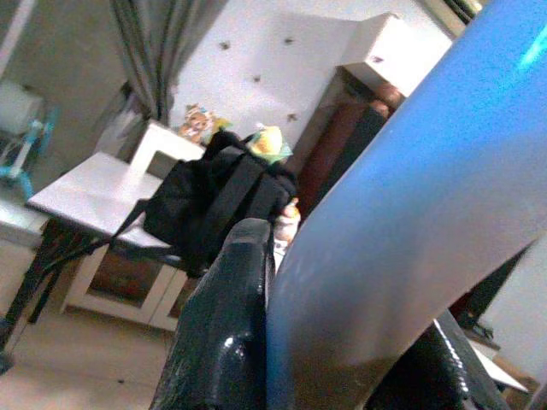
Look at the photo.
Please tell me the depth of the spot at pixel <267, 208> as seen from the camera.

25.9 in

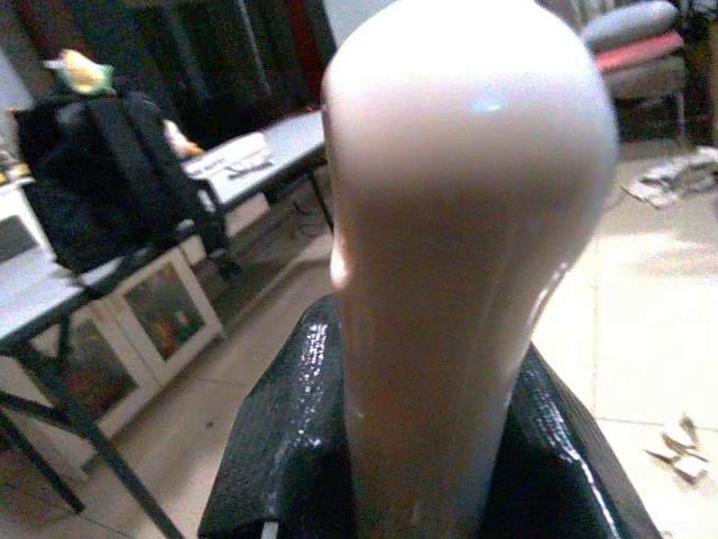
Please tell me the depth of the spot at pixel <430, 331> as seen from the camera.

2.2 in

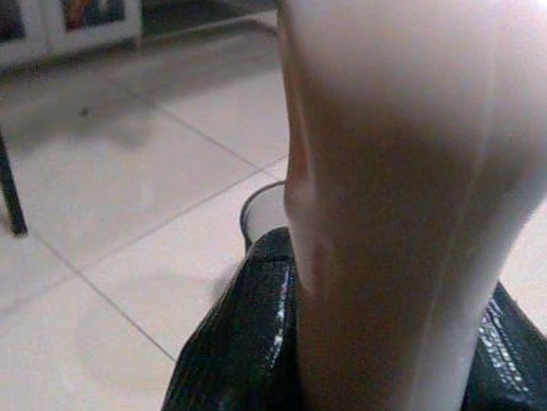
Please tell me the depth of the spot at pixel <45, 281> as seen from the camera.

37.3 in

